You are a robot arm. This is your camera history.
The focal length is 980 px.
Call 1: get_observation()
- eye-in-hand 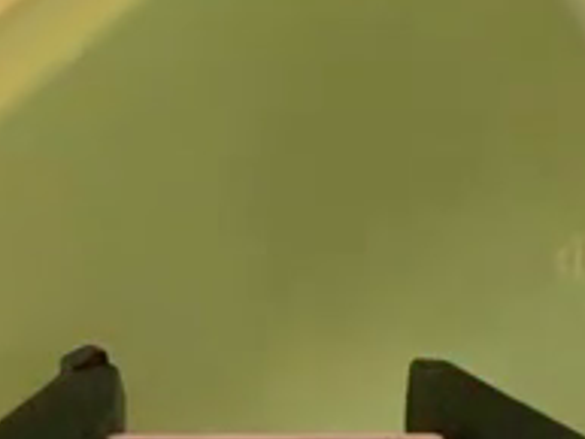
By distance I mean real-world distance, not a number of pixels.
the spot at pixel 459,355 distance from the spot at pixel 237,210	4.3 cm
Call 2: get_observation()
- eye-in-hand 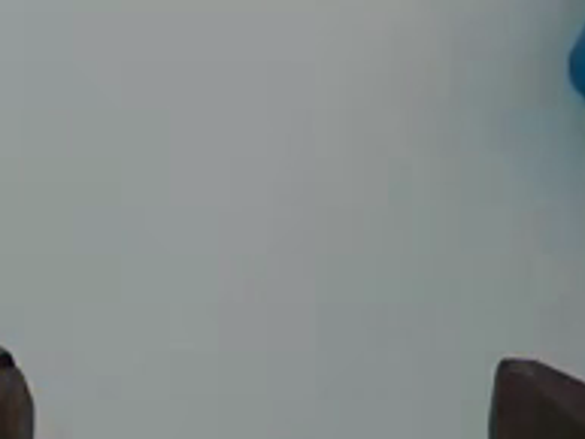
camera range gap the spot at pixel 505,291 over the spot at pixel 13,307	8.5 cm
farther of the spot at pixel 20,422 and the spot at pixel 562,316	The spot at pixel 562,316
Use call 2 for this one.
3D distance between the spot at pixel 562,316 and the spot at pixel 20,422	40.5 cm
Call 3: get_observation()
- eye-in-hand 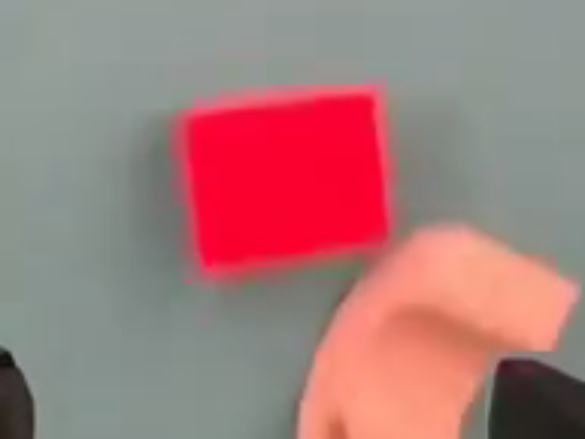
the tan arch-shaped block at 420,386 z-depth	19.1 cm
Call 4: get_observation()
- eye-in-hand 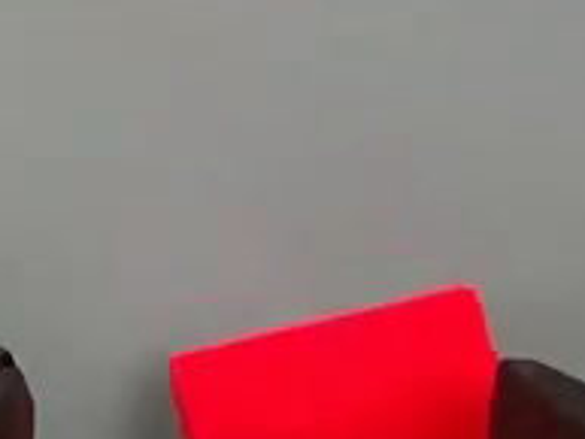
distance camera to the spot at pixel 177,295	12.7 cm
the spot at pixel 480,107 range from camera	14.9 cm
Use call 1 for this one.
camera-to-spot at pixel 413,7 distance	14.5 cm
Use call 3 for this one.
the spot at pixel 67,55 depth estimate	17.7 cm
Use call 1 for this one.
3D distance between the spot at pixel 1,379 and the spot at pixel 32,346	0.8 cm
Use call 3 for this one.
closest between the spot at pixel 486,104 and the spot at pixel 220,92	The spot at pixel 220,92
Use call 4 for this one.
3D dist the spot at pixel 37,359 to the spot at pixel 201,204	3.0 cm
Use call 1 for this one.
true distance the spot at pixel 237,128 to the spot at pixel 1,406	6.0 cm
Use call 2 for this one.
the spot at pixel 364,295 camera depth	43.8 cm
